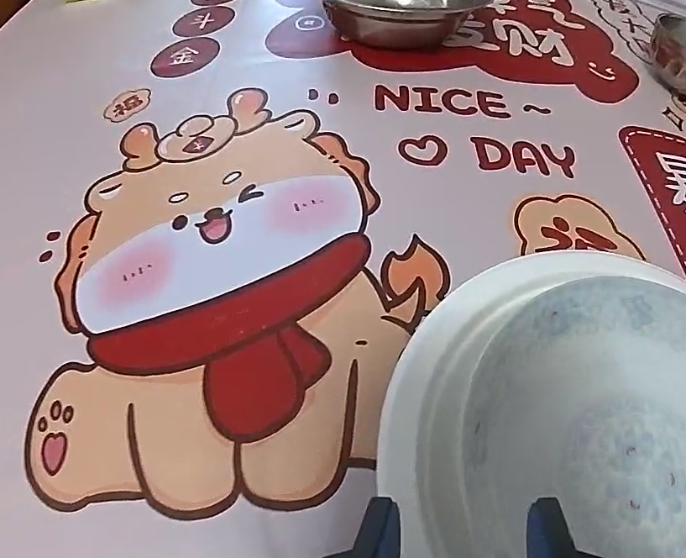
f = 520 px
the depth at the point at [216, 247]? Roughly is fine. Around 26cm.
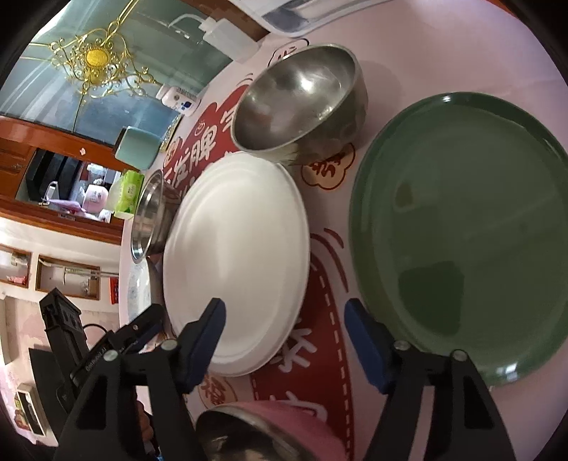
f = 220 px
the depth at the point at [296, 179]? Roughly is fine. Around 18cm.
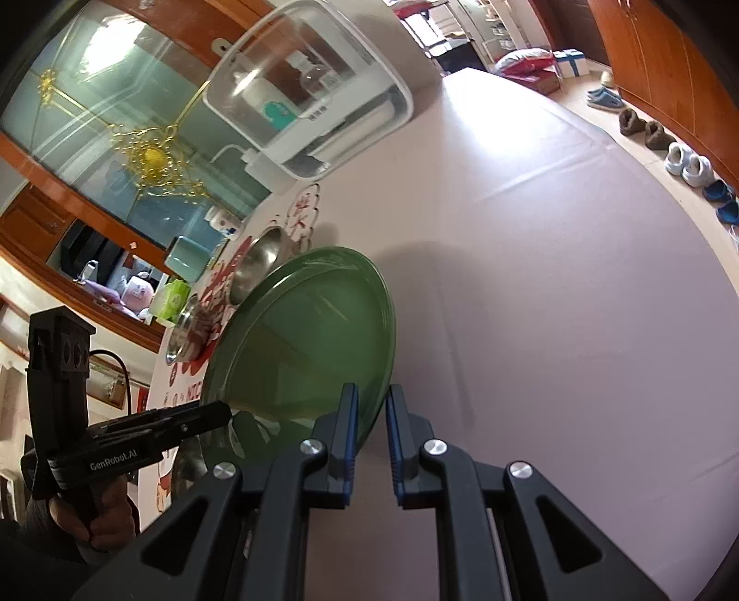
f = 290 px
the depth at the point at [267, 164]? Roughly is fine. Around 50cm.
